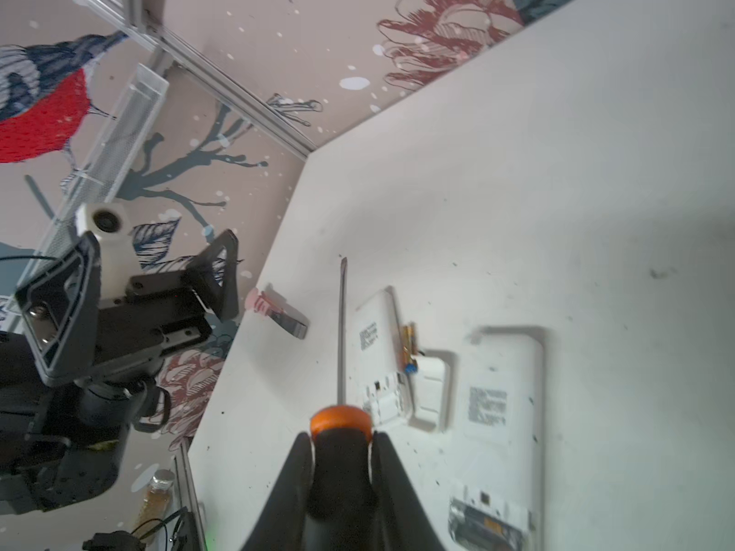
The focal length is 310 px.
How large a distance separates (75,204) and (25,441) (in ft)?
1.46

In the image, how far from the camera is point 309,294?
1.623 ft

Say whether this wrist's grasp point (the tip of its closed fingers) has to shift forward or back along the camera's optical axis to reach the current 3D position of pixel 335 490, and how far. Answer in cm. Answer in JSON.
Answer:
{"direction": "back", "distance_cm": 2.3}

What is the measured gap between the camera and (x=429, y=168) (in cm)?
38.2

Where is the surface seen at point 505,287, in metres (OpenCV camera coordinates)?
(0.108, 0.009, 0.255)

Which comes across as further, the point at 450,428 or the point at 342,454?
the point at 450,428

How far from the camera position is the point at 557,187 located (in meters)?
0.25

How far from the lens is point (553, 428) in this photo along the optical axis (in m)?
0.20

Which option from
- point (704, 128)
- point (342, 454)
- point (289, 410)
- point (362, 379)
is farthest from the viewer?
point (289, 410)

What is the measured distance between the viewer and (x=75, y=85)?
1.773ft

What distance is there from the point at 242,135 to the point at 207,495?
0.70 meters

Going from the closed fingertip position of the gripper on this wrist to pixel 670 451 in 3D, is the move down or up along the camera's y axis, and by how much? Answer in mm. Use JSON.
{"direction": "down", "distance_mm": 30}

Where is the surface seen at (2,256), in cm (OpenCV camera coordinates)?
(-65.5, -3.2, 50.4)

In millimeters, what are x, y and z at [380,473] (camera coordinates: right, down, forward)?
(3, 44, 74)

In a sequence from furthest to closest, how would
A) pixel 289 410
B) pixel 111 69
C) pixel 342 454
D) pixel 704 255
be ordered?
pixel 111 69
pixel 289 410
pixel 704 255
pixel 342 454

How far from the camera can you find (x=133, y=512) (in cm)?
65.3

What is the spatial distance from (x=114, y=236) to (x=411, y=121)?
0.39 meters

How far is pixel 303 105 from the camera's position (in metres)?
0.67

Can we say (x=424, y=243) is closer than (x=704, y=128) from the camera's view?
No

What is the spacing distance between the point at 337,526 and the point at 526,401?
0.17m

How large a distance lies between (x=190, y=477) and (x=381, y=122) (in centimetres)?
71.2

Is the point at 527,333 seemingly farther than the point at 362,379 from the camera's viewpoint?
No

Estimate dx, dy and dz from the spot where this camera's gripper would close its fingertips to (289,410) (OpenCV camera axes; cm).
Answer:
(-9.8, 12.2, 31.9)

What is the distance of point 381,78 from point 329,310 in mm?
386

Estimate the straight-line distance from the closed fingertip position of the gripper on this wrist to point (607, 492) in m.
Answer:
0.16

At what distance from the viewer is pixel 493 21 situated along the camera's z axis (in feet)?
1.29

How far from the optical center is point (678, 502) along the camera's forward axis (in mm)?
155
